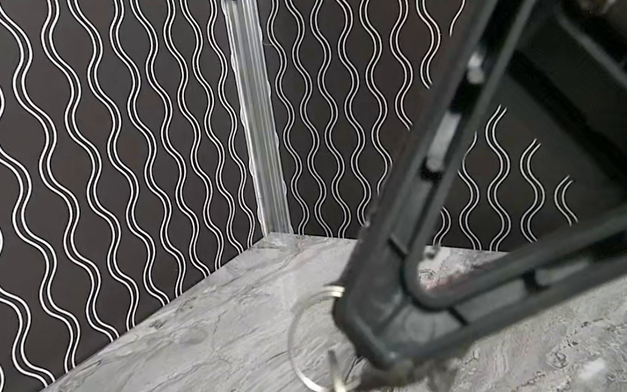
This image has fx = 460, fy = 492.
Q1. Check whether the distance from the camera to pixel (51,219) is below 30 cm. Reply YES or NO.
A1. NO

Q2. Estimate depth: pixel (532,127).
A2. 10.2 cm

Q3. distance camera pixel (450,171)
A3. 8.0 cm

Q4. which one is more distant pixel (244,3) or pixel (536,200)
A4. Pixel (244,3)

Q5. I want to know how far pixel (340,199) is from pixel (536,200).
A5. 29.7 cm

